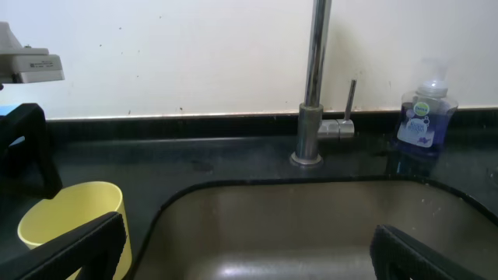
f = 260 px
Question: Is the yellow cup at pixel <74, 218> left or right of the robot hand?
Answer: left

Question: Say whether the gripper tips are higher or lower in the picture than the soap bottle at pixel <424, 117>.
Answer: lower

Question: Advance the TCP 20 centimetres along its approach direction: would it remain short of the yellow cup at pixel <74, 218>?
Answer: no

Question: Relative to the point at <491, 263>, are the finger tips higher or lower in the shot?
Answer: higher

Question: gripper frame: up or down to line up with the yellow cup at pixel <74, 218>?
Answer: down

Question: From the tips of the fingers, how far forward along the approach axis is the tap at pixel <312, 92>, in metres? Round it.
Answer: 0.29

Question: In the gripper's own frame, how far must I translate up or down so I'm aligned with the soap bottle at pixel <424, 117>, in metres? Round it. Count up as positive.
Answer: -0.08

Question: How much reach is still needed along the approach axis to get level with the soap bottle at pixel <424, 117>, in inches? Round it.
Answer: 12

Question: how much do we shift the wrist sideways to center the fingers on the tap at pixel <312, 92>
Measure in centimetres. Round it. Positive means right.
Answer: 9

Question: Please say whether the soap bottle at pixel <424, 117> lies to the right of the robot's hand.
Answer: yes

